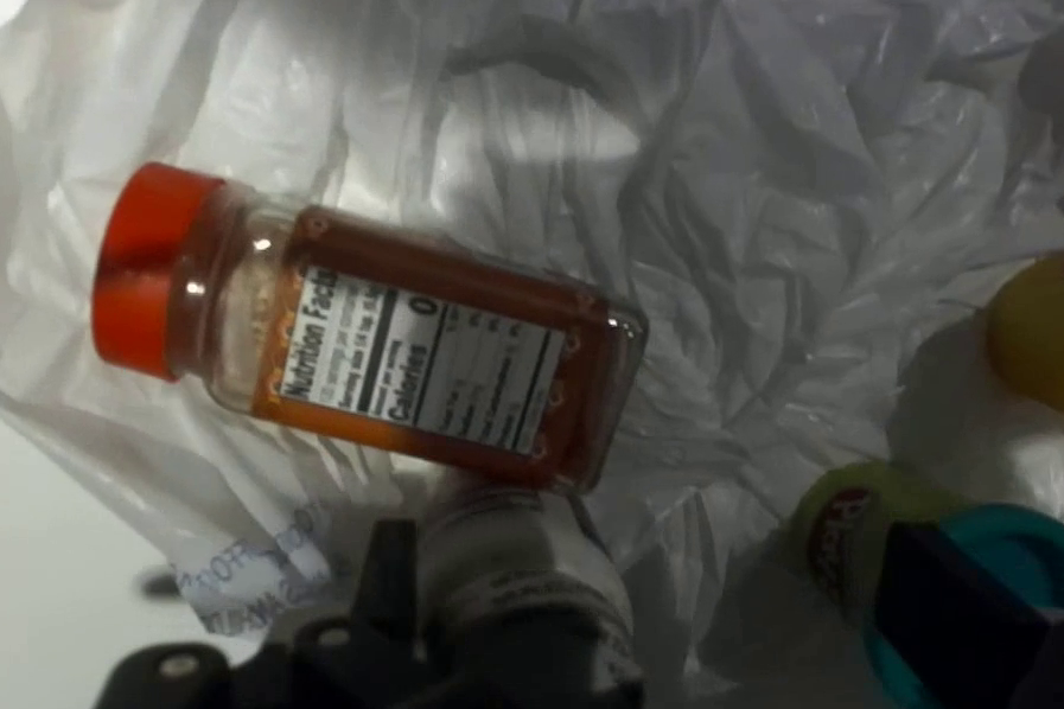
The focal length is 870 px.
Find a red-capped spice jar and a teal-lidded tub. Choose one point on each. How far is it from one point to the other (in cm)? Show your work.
Red-capped spice jar: at (425, 345), depth ≈ 16.9 cm
Teal-lidded tub: at (1030, 557), depth ≈ 18.7 cm
Gap in the image plane ≈ 13.6 cm
Depth gap = 18.7 − 16.9 = 1.8 cm
Straight-line distance = √(gap in the image plane² + depth gap²) = √(13.6² + 1.8²) = 13.7 cm
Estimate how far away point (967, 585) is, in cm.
13.2
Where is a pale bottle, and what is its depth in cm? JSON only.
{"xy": [520, 569], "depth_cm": 15.8}
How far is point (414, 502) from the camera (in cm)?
19.5
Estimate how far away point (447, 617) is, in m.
0.154
